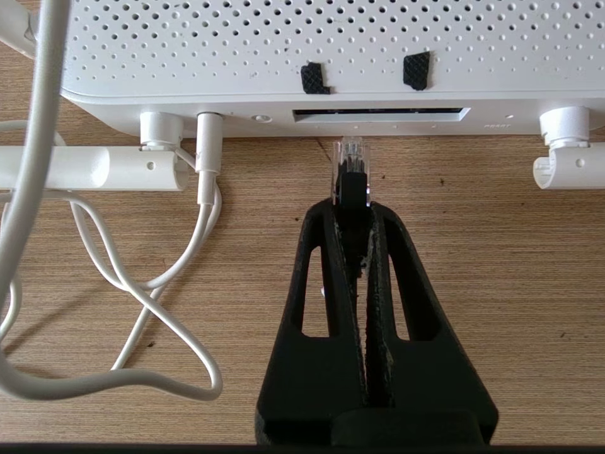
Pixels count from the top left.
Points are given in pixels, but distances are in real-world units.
The direct distance between the spot at (x=566, y=66) and the spot at (x=201, y=99) works out to 4.3 inches.
Of the spot at (x=566, y=66) and the spot at (x=24, y=337), nearest the camera position is the spot at (x=566, y=66).
The estimated depth of the spot at (x=201, y=99) from the camera is 5.0 inches.
Seen from the camera, the spot at (x=468, y=230) lies at a depth of 5.7 inches.
